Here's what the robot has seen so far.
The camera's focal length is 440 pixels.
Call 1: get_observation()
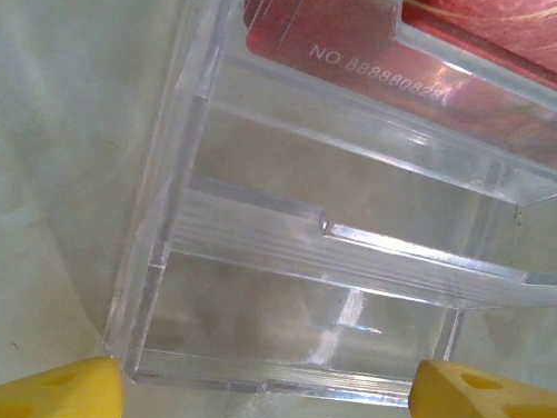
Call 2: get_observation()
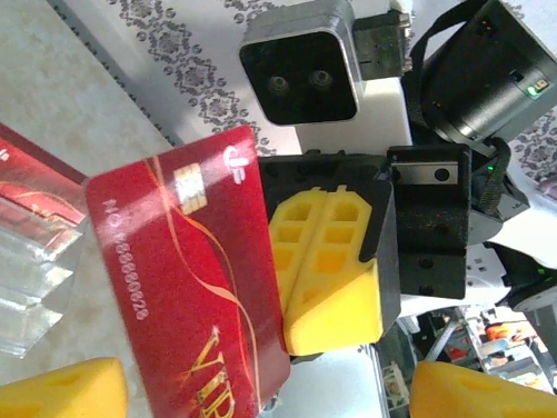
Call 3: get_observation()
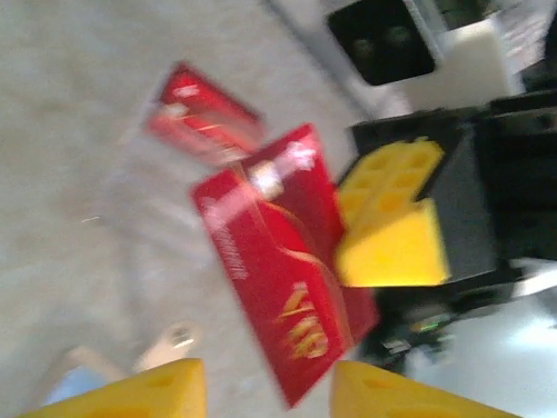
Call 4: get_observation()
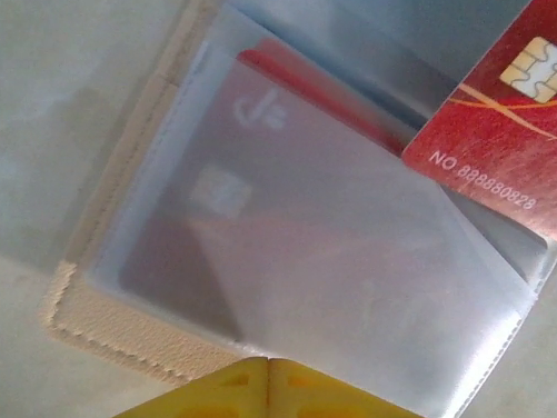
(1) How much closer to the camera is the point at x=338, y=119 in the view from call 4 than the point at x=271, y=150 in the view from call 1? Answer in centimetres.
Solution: 2.6 cm
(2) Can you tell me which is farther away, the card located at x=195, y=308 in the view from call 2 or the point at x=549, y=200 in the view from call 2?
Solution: The point at x=549, y=200 in the view from call 2
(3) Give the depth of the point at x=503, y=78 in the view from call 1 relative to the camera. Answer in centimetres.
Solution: Roughly 7.8 cm
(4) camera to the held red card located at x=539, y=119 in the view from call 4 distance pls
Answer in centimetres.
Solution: Roughly 8.2 cm
